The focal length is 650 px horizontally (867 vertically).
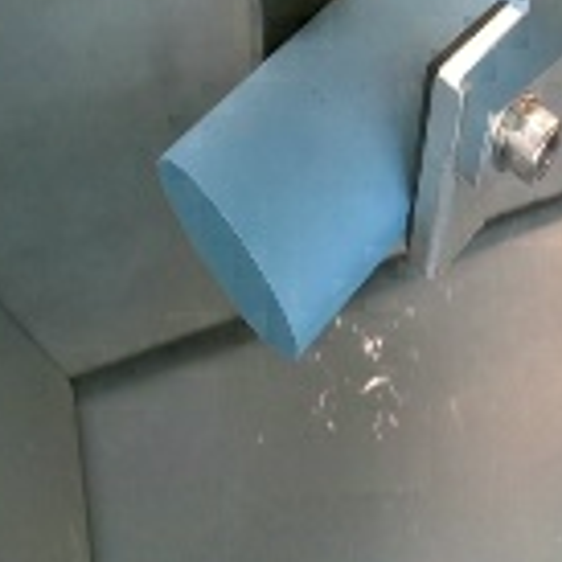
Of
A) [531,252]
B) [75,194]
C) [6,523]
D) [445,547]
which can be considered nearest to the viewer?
[6,523]

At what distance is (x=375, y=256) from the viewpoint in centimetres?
14.2

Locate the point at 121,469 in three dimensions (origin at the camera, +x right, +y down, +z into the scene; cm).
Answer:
(-6.8, 6.1, 28.0)

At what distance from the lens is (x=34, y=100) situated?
0.893ft

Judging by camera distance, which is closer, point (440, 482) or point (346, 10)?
point (346, 10)

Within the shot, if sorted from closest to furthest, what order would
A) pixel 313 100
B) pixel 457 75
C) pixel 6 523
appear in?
pixel 457 75, pixel 313 100, pixel 6 523

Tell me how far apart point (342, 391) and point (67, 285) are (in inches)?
4.96

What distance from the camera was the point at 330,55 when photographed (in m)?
0.142

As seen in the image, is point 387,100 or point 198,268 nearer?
point 387,100

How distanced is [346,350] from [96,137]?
13.2 centimetres

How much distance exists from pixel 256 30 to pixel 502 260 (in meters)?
0.205

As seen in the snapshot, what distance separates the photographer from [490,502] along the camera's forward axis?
267 millimetres

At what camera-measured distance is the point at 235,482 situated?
0.276 metres

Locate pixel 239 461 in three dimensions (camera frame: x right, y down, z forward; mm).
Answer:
(-17, 59, 280)

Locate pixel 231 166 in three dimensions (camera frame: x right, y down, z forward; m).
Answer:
(-0.010, -0.018, 0.132)

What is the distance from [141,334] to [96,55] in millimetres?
92

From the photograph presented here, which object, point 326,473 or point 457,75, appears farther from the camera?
point 326,473

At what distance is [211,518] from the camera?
0.270 metres

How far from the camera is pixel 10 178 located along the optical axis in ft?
0.900

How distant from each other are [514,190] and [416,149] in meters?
0.199

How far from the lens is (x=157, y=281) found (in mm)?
290

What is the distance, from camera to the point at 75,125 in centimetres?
27.6

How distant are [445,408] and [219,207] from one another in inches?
7.40
